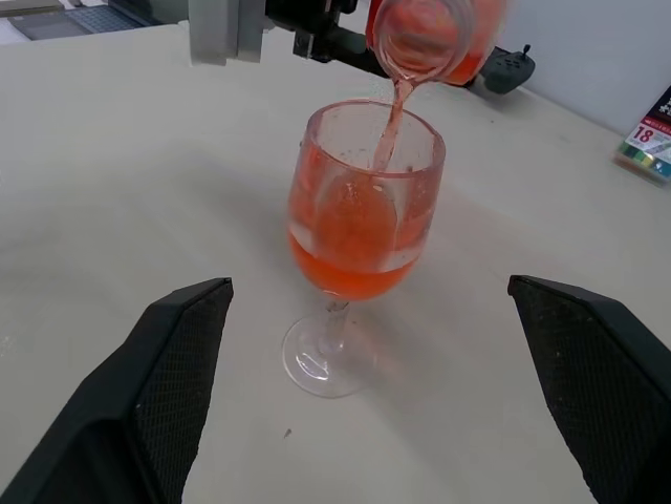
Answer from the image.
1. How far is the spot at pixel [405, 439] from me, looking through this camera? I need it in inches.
Roughly 10 in from the viewpoint.
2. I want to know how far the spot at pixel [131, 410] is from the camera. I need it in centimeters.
It's about 6 cm away.
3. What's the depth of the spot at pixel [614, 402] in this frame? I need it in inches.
Its depth is about 3 in.
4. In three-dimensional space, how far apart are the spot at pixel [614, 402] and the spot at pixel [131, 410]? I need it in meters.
Roughly 0.07 m.
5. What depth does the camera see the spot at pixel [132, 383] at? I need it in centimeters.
I'd say 6 cm.
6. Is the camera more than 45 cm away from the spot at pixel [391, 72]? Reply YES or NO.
NO
